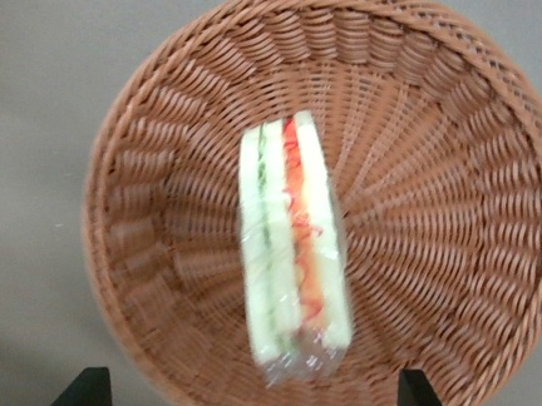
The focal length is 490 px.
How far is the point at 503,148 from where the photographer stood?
288 mm

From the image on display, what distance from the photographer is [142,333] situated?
1.048 feet

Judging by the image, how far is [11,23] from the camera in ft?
1.121

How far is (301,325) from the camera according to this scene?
22.6 cm

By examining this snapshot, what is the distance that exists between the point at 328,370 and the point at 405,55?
0.187m

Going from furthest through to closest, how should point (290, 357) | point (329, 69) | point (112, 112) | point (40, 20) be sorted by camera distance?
point (40, 20), point (329, 69), point (112, 112), point (290, 357)

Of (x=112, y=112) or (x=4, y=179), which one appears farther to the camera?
(x=4, y=179)

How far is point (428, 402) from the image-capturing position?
121 mm

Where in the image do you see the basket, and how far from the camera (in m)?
[453,227], 0.320 m

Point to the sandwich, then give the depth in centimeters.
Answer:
(292, 244), 24.9 centimeters

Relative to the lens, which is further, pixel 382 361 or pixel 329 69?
pixel 382 361

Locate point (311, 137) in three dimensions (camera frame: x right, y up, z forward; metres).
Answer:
(0.024, 0.038, 0.284)

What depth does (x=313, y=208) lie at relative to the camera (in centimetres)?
25.9

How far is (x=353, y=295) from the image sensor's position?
33.9 centimetres

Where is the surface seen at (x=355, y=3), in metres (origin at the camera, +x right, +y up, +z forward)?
(0.046, 0.109, 0.267)

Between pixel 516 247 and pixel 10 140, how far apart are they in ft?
1.152

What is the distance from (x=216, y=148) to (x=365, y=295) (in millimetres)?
145

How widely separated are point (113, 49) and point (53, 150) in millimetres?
84

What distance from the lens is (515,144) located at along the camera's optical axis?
10.99 inches
